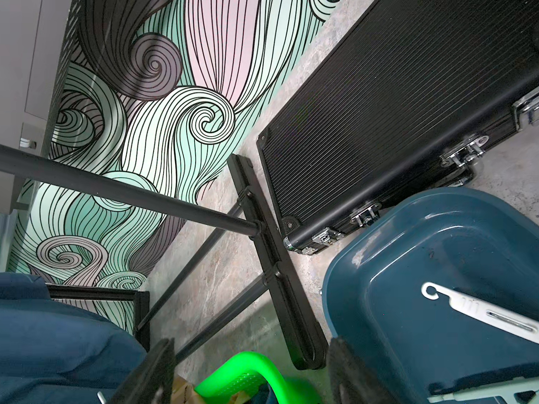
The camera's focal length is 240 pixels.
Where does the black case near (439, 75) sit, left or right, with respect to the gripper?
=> right
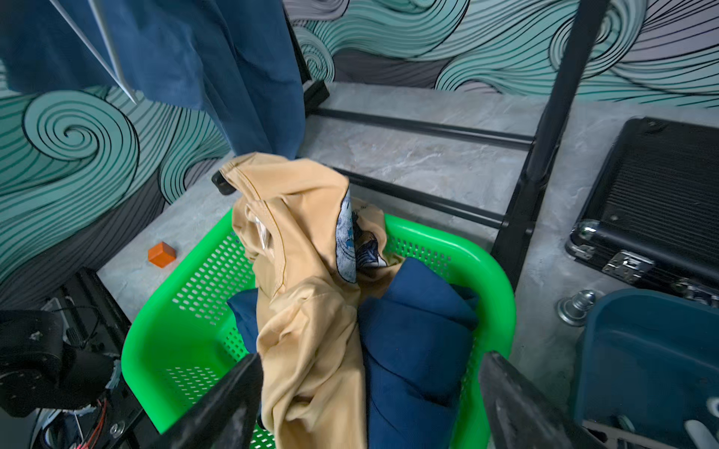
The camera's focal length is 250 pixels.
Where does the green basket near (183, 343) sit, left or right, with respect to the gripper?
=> left
